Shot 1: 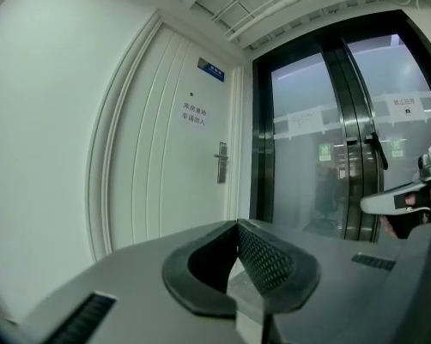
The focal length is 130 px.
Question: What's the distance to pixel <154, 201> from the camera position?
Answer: 75.6 centimeters

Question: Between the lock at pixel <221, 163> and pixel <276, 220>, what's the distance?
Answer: 75.6 centimeters

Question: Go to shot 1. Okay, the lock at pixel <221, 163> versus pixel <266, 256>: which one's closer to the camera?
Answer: Pixel <266, 256>

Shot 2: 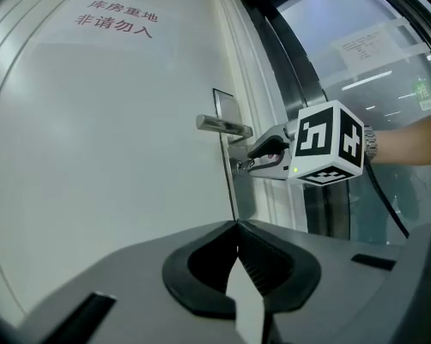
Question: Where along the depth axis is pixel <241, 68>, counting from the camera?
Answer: 31.7 centimeters

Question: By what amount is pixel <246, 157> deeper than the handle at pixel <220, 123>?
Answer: 11.1 centimeters

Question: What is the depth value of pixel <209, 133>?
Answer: 26.3 centimeters

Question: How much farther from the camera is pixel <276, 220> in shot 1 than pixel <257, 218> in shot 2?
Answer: 81.9 centimeters

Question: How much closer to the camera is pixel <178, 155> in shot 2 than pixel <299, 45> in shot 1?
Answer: 61.9 centimeters

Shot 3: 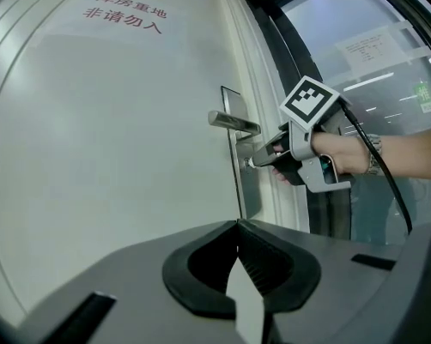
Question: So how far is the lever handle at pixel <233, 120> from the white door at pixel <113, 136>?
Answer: 17.6 centimeters

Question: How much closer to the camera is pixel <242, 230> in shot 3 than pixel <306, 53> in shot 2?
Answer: 33.7 centimeters

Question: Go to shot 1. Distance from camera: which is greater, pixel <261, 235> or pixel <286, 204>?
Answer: Pixel <286, 204>

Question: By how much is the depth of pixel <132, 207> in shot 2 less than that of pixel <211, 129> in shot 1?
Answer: 81.5 centimeters

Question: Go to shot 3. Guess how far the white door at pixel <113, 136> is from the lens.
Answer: 15.5 centimeters

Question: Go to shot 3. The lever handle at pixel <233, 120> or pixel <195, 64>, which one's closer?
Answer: The lever handle at pixel <233, 120>

